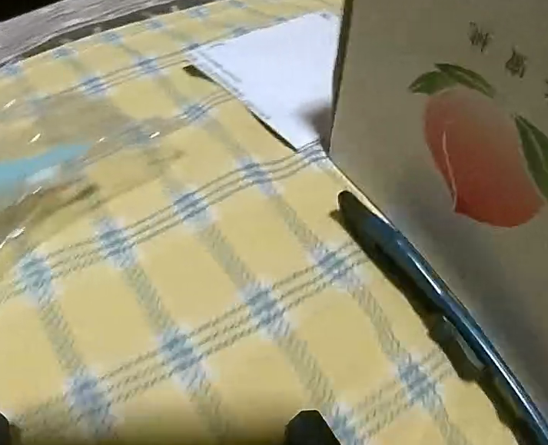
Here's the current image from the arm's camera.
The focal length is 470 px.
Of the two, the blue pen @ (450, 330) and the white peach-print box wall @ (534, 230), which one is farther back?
blue pen
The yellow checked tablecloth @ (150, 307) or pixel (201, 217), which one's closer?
yellow checked tablecloth @ (150, 307)
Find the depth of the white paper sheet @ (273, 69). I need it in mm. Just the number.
220
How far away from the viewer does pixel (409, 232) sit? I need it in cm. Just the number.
16.4
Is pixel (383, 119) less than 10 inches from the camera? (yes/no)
Yes.
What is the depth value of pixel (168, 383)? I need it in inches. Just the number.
4.8
